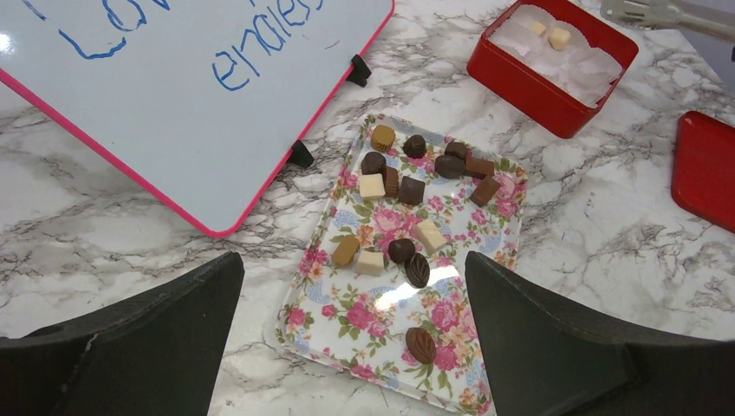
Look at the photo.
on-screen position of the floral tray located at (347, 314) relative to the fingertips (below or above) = Below.
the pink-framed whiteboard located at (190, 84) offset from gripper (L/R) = Left by 14.9 cm.
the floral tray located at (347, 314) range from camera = 36.9 cm.
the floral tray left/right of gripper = Left.
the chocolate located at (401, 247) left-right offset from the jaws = Right by 3.9 cm.
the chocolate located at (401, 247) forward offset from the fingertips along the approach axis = 13.6 cm.
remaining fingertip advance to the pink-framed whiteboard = 21.5 cm.
